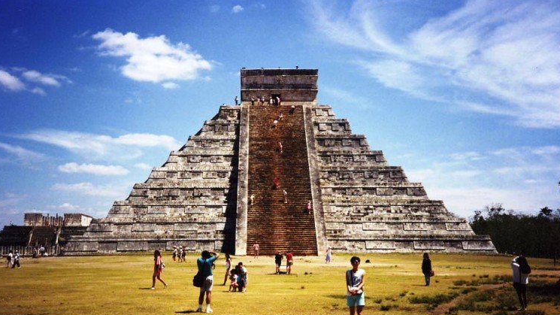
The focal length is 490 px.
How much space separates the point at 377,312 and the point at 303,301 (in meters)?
2.00

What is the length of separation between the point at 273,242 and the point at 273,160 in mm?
7182

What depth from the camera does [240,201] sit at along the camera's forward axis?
2858 centimetres

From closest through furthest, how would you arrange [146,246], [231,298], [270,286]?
[231,298] < [270,286] < [146,246]

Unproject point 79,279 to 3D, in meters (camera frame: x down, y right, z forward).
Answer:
(4.07, -6.72, 16.37)

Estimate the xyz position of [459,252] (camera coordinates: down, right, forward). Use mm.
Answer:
(5386, 10216, 28133)

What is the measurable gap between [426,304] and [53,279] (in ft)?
39.8

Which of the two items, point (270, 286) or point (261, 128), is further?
point (261, 128)

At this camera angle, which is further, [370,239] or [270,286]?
[370,239]

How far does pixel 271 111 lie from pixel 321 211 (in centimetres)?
1097

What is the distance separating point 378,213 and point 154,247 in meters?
13.3

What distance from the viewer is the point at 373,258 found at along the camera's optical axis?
25398 mm

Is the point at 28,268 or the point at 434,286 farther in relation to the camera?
the point at 28,268

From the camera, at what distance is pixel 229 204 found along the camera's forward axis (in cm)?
2998

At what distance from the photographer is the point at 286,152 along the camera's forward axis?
32.5m

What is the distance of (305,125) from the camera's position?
115 ft

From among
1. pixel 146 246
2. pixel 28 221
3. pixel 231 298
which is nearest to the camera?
pixel 231 298

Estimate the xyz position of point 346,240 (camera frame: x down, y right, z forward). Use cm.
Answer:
(472, 382, 2816)

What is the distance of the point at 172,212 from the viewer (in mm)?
29682

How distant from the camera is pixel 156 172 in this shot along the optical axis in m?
31.8

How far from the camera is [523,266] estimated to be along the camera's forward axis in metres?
10.8

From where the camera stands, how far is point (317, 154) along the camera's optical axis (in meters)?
33.2

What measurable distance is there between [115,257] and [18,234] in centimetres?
2536
